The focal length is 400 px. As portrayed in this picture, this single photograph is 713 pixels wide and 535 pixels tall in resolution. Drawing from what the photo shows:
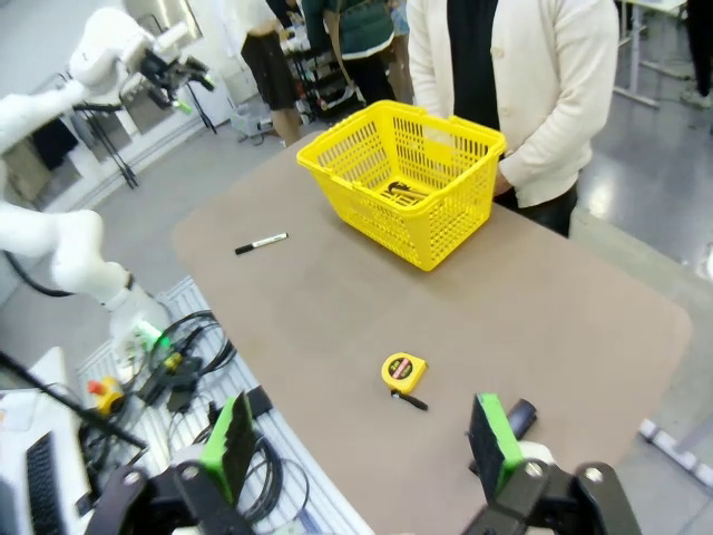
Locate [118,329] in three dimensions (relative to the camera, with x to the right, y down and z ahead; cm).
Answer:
(-64.1, 14.0, 95.9)

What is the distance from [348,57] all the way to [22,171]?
317.5 centimetres

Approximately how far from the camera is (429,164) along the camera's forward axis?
845mm

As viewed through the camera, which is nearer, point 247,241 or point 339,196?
point 339,196

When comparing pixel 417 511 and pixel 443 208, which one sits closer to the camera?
pixel 417 511

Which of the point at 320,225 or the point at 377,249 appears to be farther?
the point at 320,225

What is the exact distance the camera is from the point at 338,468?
0.549 m

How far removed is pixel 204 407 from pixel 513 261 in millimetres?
733

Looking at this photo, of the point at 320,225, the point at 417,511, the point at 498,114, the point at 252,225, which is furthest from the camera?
the point at 252,225

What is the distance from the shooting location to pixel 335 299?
2.514ft

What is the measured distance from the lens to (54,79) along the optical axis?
2.832 metres

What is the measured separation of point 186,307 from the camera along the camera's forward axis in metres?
1.094

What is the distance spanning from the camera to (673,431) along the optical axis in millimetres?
1097

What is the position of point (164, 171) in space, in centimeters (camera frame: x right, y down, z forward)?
(-196.0, -109.1, 372.8)

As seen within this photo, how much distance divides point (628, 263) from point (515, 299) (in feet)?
4.658

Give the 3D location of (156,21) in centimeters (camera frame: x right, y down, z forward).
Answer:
(-204.3, -262.6, 319.7)

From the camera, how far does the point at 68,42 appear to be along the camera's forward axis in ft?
9.000

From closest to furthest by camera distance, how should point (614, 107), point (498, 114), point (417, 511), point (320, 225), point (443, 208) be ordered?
point (417, 511)
point (443, 208)
point (498, 114)
point (320, 225)
point (614, 107)

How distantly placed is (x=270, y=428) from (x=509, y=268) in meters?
0.568

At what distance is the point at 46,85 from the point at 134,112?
1071 mm

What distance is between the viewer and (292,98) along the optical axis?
2415mm

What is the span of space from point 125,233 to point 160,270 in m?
0.895

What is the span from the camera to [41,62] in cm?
265.1
